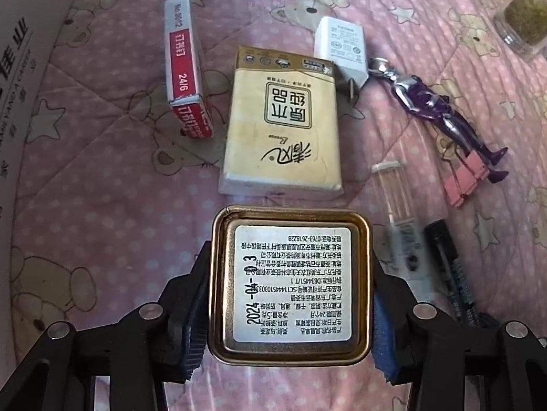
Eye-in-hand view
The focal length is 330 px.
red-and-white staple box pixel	<186, 73>
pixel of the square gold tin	<289, 283>
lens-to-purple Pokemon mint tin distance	Purple Pokemon mint tin not found
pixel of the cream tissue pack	<281, 126>
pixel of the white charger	<342, 50>
